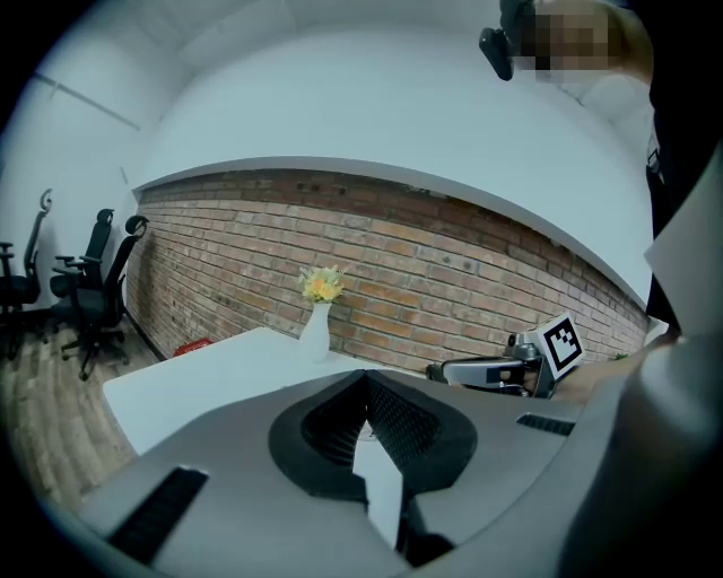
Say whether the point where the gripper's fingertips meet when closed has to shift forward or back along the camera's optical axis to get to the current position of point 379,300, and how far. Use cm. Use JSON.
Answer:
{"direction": "forward", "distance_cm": 50.6}

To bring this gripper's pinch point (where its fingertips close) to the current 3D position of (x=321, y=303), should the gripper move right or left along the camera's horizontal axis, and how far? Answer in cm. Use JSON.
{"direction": "left", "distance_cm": 13.4}

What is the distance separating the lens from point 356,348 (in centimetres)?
62.9

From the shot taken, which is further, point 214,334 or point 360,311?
point 214,334

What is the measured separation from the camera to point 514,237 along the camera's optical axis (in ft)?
1.788

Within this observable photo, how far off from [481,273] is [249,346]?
86.8 centimetres

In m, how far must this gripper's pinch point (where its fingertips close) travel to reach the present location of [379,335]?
0.525

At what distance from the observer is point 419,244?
0.595 metres

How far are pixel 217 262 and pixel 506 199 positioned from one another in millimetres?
1240

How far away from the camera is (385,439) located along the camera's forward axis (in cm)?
7.5

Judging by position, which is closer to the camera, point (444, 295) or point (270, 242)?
point (444, 295)

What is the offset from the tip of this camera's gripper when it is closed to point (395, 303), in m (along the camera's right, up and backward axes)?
(0.111, 0.001, -0.500)

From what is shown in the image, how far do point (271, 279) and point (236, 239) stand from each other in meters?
0.288

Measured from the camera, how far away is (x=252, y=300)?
67.7 cm

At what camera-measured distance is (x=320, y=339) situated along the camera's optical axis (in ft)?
1.727

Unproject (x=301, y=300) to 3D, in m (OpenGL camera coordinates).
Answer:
(-0.246, -0.048, -0.650)

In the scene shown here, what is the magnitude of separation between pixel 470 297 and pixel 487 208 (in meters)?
0.340

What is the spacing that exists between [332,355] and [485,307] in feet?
1.995

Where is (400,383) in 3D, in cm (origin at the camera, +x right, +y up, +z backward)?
(2.0, -5.1, -8.3)

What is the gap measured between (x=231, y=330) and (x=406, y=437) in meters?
0.931

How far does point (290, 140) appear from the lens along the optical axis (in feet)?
1.602

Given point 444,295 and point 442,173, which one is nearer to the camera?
point 442,173

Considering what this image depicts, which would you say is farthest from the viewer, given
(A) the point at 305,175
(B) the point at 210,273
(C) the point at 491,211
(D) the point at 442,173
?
(B) the point at 210,273

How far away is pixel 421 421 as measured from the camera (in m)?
0.054

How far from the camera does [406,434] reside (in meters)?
0.062

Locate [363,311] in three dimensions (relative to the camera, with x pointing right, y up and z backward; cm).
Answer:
(0.0, -8.3, -62.4)

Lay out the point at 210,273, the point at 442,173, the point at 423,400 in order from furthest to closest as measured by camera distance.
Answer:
the point at 210,273 → the point at 442,173 → the point at 423,400
